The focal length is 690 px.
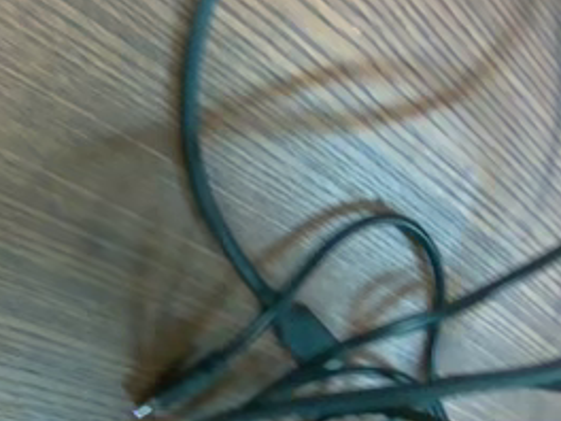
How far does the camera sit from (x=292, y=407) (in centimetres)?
21.0

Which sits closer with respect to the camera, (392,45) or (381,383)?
(392,45)

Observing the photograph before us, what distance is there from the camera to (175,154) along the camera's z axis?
0.16 metres

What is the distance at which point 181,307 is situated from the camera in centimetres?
17.8

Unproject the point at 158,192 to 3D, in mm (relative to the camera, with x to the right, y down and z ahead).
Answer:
(-29, -4, 162)

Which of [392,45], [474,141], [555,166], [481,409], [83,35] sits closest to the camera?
[83,35]

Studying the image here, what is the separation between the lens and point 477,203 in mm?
231

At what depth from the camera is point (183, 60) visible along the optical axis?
15.4 centimetres

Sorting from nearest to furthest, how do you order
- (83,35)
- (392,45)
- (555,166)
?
(83,35) → (392,45) → (555,166)

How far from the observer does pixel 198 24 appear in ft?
0.50

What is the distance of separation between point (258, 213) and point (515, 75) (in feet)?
0.30

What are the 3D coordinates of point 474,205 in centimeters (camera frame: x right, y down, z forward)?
(5.9, -0.1, 23.0)

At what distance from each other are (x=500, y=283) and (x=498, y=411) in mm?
66

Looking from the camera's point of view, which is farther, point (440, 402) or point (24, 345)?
point (440, 402)

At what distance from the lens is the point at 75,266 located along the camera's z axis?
0.16m

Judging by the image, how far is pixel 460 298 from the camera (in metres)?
0.24

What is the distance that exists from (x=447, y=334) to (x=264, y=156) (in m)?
0.11

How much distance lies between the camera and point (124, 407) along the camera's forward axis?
7.04 inches

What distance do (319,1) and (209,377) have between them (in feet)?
0.34

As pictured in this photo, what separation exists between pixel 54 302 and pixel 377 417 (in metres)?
0.13

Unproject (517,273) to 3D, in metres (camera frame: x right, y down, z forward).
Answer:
(0.081, 0.023, 0.257)

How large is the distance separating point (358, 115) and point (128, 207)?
67mm

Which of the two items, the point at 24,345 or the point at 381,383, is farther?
the point at 381,383
